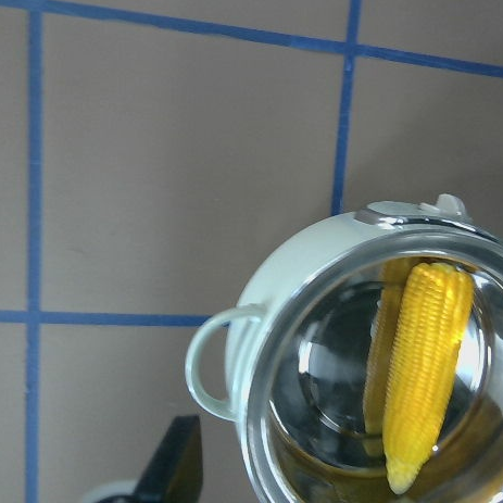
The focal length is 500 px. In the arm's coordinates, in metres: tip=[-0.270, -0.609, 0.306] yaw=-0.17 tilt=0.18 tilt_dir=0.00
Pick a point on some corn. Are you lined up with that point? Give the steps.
Corn: pixel (437, 297)
Going straight down, the gripper lands at: (289, 319)
Offset right in the picture ≈ 0.110 m
Offset up in the picture ≈ 0.004 m
Picture right, in the arm's axes = (cos(yaw), sin(yaw)) = (cos(-0.17), sin(-0.17)) = (0.986, -0.169)
Picture up, in the arm's axes = (-sin(yaw), cos(yaw)) = (0.169, 0.986)
Move = offset right × picture right + offset up × picture up = 0.110 × (0.986, -0.169) + 0.004 × (0.169, 0.986) = (0.109, -0.015) m
Goal = tip + move = (-0.270, -0.609) + (0.109, -0.015) = (-0.161, -0.624) m
Distance to move = √(0.109² + (-0.015)²) = 0.110 m
Lined up (within 0.02 m)? 0.110 ≥ 0.02, so no
